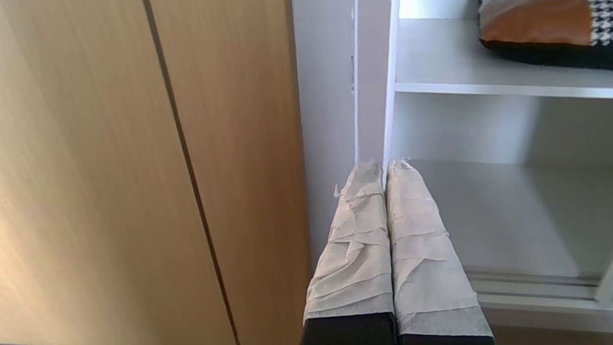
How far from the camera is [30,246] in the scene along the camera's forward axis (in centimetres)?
77.2

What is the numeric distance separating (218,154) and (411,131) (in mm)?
869

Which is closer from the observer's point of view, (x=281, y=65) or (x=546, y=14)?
(x=281, y=65)

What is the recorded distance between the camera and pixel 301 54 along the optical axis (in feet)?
2.139

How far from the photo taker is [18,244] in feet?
2.542

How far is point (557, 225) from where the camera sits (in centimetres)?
107.9

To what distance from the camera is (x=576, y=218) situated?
1.093 meters

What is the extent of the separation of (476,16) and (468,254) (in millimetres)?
640

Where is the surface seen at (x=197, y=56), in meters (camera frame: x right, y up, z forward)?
(-0.136, 0.144, 0.540)

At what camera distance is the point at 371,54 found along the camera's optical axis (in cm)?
65.0

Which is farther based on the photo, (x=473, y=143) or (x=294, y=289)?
(x=473, y=143)

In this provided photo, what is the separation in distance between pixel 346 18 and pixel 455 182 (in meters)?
0.823

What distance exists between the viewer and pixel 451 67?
0.835 metres

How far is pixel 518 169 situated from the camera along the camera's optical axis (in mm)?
1309

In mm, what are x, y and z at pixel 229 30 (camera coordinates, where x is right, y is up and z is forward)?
(-92, 171, 518)

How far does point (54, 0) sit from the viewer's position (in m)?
0.523

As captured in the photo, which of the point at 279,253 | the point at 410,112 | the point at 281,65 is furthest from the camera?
the point at 410,112

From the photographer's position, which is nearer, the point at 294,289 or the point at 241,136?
the point at 241,136

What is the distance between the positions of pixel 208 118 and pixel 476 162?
3.422 ft

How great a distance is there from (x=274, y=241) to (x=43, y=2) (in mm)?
437

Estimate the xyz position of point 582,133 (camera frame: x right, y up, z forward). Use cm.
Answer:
(85.2, 12.1, 121.8)

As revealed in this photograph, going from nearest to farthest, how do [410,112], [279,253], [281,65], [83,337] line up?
[281,65]
[279,253]
[83,337]
[410,112]

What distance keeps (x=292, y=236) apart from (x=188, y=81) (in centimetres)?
28.5
